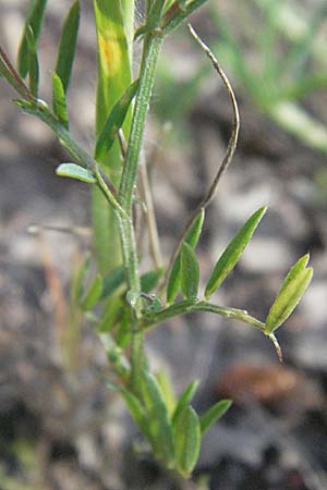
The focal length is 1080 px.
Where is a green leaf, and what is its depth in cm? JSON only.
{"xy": [157, 418], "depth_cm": 17.6}
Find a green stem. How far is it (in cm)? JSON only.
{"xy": [138, 118], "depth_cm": 14.3}
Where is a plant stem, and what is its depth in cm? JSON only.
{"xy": [129, 196], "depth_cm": 15.0}
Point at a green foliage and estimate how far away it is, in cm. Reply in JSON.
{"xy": [177, 262], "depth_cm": 16.3}
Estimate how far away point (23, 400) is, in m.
0.22
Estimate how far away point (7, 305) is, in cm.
23.6
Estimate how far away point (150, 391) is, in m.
0.17
